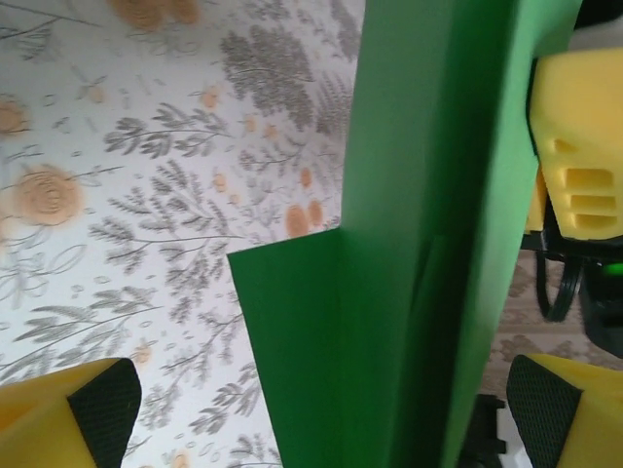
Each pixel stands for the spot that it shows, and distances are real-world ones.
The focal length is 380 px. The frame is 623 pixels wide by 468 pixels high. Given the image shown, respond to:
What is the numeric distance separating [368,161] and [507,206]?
0.109 feet

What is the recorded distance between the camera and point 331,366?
98mm

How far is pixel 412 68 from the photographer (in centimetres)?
8.2

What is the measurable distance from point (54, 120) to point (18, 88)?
0.061 ft

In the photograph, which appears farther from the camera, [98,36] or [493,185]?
[98,36]

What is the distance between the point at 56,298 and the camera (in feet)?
0.59

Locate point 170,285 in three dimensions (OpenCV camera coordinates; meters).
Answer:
(-0.091, 0.032, 0.238)

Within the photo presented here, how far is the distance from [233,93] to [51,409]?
0.28m

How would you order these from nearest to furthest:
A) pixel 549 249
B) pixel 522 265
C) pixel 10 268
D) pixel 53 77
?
1. pixel 549 249
2. pixel 10 268
3. pixel 53 77
4. pixel 522 265

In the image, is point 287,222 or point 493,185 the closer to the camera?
point 493,185

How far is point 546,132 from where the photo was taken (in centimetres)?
8.6

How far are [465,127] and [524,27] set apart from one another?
24 millimetres

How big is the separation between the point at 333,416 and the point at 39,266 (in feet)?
0.52

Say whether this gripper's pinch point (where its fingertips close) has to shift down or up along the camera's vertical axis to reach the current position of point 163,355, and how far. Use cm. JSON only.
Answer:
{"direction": "down", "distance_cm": 3.8}

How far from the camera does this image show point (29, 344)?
16.9 cm

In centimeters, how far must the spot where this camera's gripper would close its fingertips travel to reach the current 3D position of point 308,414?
1.2

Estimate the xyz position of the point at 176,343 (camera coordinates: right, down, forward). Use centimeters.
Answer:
(-8.7, 6.8, 23.7)

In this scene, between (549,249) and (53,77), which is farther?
(53,77)

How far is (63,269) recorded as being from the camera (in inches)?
7.26

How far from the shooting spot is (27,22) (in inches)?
7.16

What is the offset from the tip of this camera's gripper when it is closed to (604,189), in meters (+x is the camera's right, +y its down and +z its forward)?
(0.072, -0.046, 0.002)

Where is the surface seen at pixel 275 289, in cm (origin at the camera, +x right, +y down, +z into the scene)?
(-0.9, 1.3, 8.9)

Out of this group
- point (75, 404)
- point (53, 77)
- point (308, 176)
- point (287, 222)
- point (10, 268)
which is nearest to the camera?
point (75, 404)

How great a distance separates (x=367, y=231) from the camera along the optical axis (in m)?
0.09

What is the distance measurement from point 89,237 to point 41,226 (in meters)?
0.02

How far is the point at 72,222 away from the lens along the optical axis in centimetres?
19.0

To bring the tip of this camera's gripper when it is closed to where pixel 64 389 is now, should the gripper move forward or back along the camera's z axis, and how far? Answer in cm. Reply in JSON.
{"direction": "back", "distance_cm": 1.9}
